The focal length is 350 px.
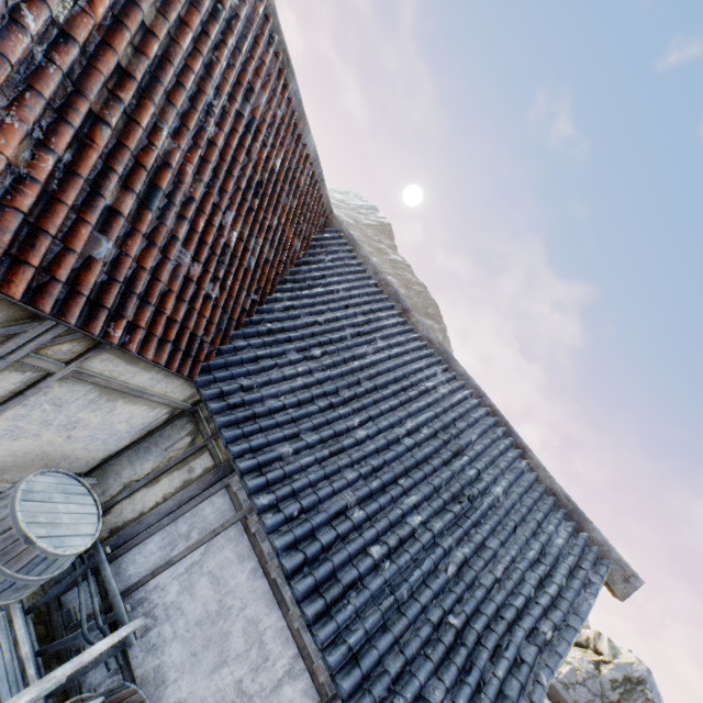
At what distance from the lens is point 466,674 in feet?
10.5

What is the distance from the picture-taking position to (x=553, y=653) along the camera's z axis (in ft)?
11.9

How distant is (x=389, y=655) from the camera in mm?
3031

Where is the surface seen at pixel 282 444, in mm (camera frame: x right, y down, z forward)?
(-749, 1012, 3834)

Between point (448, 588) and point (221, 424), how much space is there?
2.89 meters

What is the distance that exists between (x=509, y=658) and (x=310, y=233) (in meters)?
6.39

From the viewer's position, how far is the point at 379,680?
2865 millimetres

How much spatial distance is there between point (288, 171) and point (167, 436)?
4133 mm

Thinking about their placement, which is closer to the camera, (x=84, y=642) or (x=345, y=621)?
(x=345, y=621)

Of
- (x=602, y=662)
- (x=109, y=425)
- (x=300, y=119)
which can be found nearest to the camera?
(x=109, y=425)

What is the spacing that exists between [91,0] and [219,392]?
3.11 metres

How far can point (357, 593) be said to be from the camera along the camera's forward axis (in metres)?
3.21

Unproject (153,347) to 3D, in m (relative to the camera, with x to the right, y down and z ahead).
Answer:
(-1.75, -0.03, 3.11)

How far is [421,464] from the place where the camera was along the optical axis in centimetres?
447

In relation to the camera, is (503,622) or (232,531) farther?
(232,531)

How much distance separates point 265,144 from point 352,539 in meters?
4.74

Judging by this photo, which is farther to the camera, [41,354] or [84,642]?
[84,642]

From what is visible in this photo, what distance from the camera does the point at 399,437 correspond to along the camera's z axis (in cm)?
455

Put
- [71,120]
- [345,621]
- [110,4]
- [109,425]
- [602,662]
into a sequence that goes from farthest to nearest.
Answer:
[602,662]
[109,425]
[345,621]
[110,4]
[71,120]

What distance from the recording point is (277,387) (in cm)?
425

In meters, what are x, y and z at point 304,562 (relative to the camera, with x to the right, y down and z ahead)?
(-0.42, 1.90, 3.16)

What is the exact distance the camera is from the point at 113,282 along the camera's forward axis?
2643 millimetres

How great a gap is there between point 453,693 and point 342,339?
3992mm
